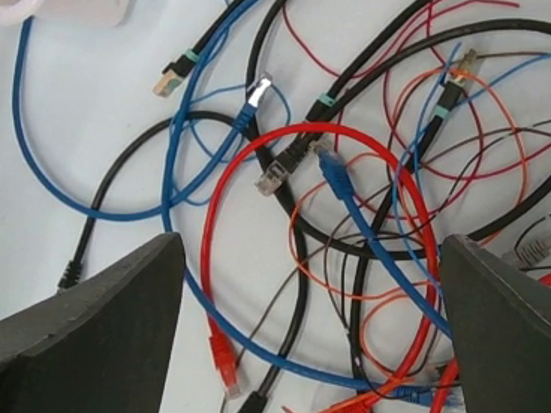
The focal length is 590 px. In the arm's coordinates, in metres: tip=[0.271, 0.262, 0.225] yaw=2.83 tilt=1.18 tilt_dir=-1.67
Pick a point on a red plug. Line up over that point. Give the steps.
Red plug: at (223, 355)
Where the gripper would land: (485, 285)
Gap right in the picture ≈ -0.170 m
Gap up in the picture ≈ -0.040 m
Picture right, in the arm's axes = (cos(yaw), sin(yaw)) = (cos(2.83), sin(2.83)) = (-0.952, 0.307)
Picture up, in the arm's axes = (-sin(yaw), cos(yaw)) = (-0.307, -0.952)
Move = gap right × picture right + gap up × picture up = -0.170 × (-0.952, 0.307) + (-0.040) × (-0.307, -0.952) = (0.174, -0.014) m
Goal = tip + move = (0.271, 0.262) + (0.174, -0.014) = (0.445, 0.248) m
Length of the move = √(0.174² + (-0.014)²) = 0.175 m
Lined up to begin with (within 0.02 m)? 0.175 ≥ 0.02, so no
